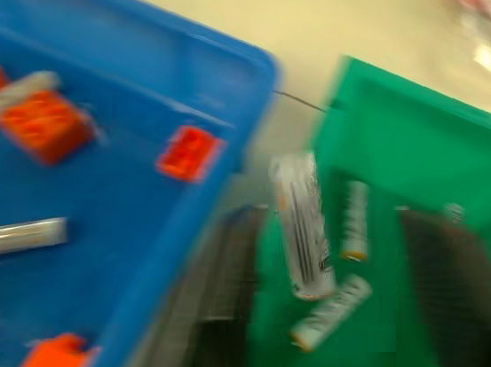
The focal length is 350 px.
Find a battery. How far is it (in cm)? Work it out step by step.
Pixel: (22, 236)
Opposite edges: (29, 222), (33, 247)
Apparent size = sqrt((33 - 29)**2 + (247 - 222)**2) = 25 px
True size ~ 1.3 cm
Distance = focal length * true size / apparent size = 350 * 1.3 / 25 = 18.2 cm
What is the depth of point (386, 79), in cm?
17.5
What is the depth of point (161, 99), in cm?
23.4
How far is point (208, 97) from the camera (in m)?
0.218
